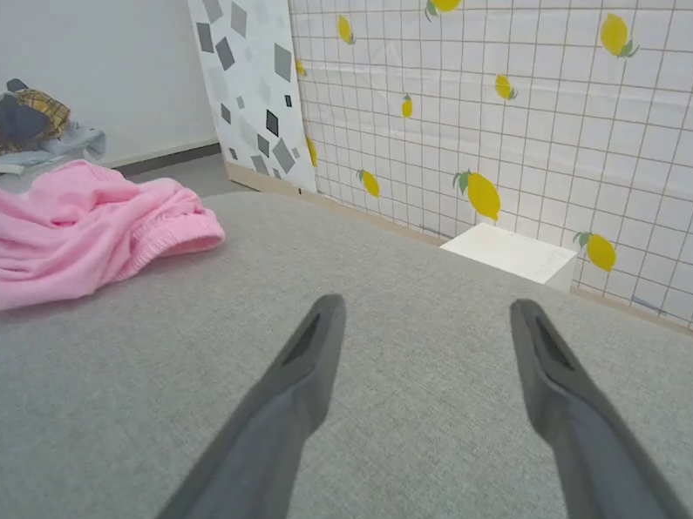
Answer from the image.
When the garment @ (64, 232) and the white box @ (512, 254) are compared by camera distance, the farther is the white box.
The front-to-back separation from pixel (195, 376) back to pixel (458, 136) is 61.8 cm.
Between the lemon-print grid panel @ (639, 132) and pixel (321, 37), the lens is nearest to the lemon-print grid panel @ (639, 132).
